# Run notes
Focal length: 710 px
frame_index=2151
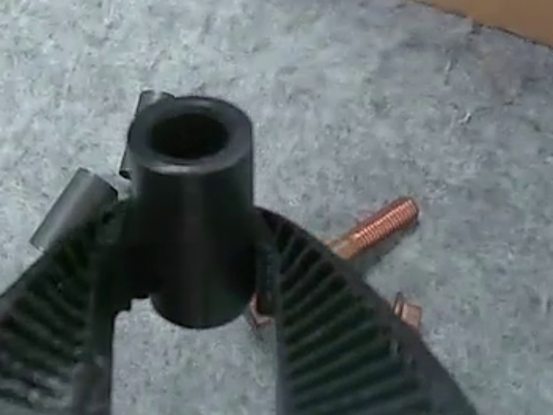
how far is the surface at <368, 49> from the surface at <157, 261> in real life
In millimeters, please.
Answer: 179 mm
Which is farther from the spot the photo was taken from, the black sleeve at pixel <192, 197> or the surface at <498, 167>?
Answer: The surface at <498, 167>
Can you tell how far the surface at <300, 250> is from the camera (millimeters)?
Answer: 122 mm
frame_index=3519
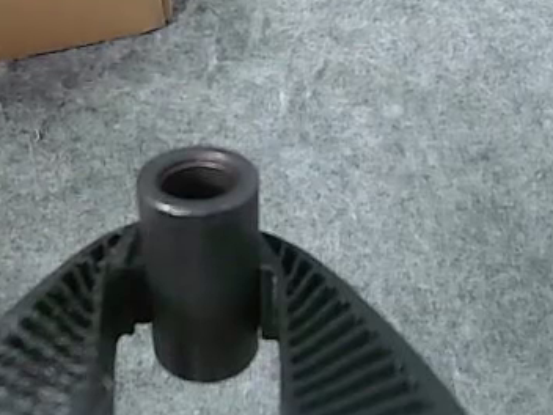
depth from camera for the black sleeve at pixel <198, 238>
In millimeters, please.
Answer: 111 mm
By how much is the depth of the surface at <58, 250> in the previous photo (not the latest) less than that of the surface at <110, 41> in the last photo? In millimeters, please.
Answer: 185 mm
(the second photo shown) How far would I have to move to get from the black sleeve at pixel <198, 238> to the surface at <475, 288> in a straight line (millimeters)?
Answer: 173 mm
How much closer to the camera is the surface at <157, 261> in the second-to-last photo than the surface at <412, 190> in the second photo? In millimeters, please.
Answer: 151 mm
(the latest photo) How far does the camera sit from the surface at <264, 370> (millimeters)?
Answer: 255 mm
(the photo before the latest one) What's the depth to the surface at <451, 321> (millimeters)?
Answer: 251 mm
